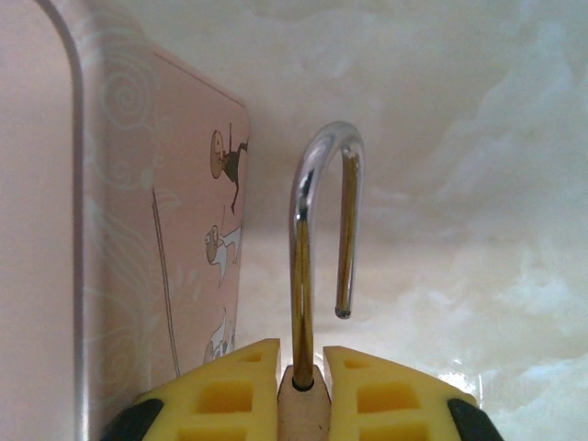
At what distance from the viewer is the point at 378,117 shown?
4.84 inches

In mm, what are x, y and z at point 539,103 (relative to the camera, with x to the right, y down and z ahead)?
(80, -39, 116)

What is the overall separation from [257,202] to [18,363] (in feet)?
0.294

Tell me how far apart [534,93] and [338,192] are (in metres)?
0.071

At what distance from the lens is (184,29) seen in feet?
0.412

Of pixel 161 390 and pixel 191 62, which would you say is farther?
pixel 191 62

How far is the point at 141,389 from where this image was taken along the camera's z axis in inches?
2.64

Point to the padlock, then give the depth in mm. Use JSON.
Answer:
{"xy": [300, 277], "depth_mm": 81}

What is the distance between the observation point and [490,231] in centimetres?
12.5

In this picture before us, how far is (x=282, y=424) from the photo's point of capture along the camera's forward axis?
0.074 meters

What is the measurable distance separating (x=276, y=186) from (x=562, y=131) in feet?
0.317

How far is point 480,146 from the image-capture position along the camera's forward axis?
0.121 metres

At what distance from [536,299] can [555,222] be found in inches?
1.10

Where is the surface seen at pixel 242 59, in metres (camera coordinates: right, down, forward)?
(-0.018, -0.057, 0.125)

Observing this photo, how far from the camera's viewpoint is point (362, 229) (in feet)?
0.426

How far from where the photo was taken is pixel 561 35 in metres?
0.112

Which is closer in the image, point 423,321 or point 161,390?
point 161,390
